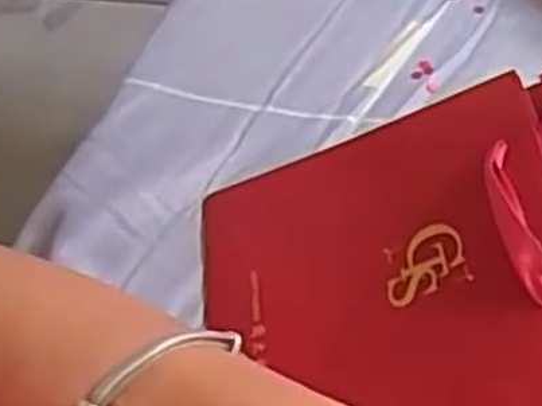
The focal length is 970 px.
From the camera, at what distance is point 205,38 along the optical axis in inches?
18.95

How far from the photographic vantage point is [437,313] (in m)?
0.321

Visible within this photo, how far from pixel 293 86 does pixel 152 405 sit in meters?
0.233

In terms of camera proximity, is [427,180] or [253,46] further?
[253,46]

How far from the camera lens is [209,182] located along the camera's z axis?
0.415m

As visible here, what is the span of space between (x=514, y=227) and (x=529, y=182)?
2.5cm

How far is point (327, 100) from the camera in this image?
45.2cm

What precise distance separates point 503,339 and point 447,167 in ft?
0.238

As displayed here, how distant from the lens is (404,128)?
1.230 feet

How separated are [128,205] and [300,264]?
88 millimetres

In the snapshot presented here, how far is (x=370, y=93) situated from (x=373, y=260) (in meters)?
0.134

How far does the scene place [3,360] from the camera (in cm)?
28.0

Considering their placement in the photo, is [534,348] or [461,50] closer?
[534,348]

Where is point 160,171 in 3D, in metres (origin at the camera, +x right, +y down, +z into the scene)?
(-0.048, -0.014, 0.419)

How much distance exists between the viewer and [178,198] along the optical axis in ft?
1.338

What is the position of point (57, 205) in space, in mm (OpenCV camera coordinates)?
(-89, 1, 407)

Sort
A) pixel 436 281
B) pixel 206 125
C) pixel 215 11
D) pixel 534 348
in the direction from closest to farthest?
1. pixel 534 348
2. pixel 436 281
3. pixel 206 125
4. pixel 215 11

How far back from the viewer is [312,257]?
355 mm

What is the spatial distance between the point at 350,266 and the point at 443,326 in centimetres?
4.5

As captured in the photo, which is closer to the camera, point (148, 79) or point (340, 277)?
point (340, 277)

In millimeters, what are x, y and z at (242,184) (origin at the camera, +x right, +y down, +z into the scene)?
(-12, -8, 403)

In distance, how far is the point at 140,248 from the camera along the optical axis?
393mm

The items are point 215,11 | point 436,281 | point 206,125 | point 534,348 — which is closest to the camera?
point 534,348
